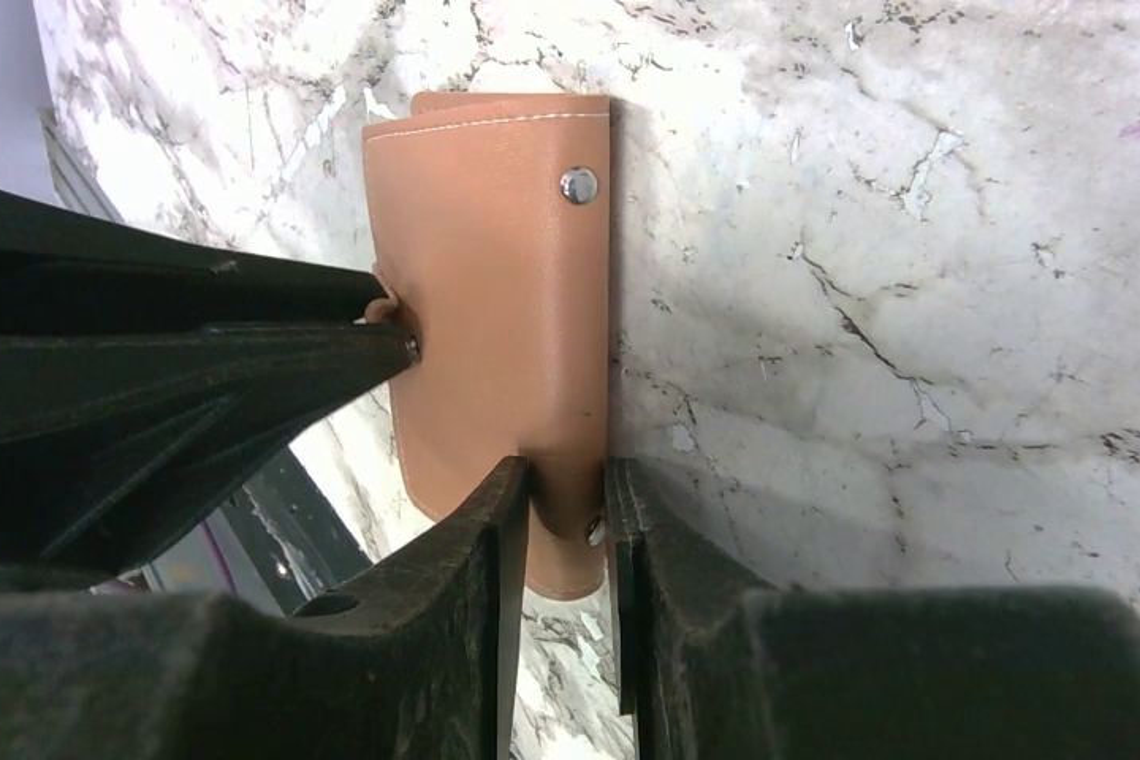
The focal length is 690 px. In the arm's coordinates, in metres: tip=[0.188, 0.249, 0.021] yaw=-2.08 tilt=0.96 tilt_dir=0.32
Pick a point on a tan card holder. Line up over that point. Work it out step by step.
Tan card holder: pixel (486, 212)
Spot straight below the gripper: (570, 469)
Gap right in the picture: about -0.014 m
Gap up in the picture: about 0.054 m
Picture right, in the arm's axes = (cos(yaw), sin(yaw)) = (cos(-2.08), sin(-2.08)) = (-0.487, -0.873)
Picture up, in the arm's axes = (-sin(yaw), cos(yaw)) = (0.873, -0.487)
Move = gap right * picture right + gap up * picture up = -0.014 * (-0.487, -0.873) + 0.054 * (0.873, -0.487) = (0.054, -0.014) m
Target = tip + move = (0.188, 0.249) + (0.054, -0.014) = (0.242, 0.235) m
Length of the move = sqrt(0.054^2 + (-0.014)^2) = 0.056 m
Lined up before moving (within 0.02 m)? 0.056 >= 0.02, so no
